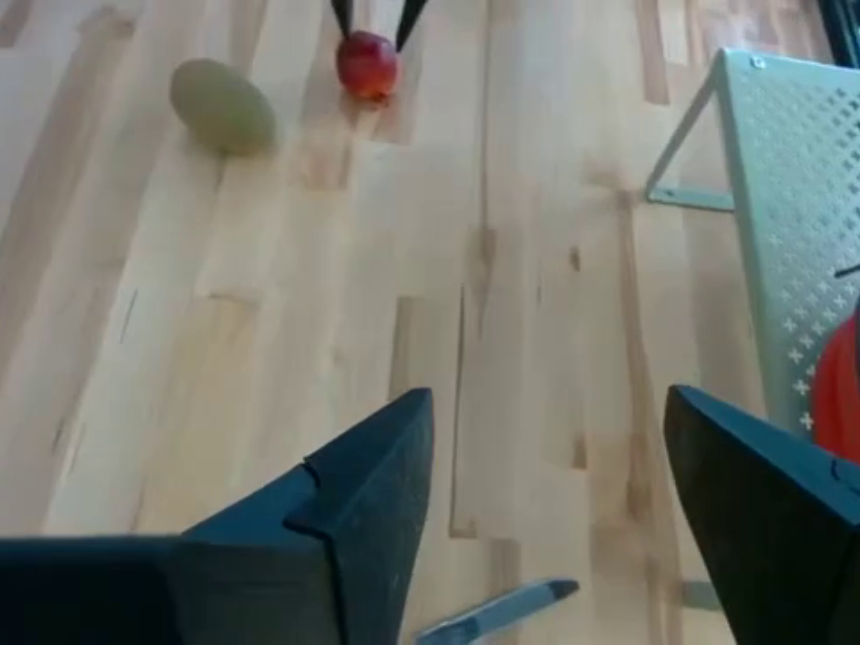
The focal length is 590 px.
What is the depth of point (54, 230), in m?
0.374
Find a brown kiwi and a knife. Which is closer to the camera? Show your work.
Brown kiwi: at (221, 106), depth ~ 38.6 cm
Knife: at (520, 602), depth ~ 33.9 cm
Comparison: 33.9 < 38.6
Closer: knife
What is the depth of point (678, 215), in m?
0.470
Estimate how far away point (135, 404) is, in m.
0.343
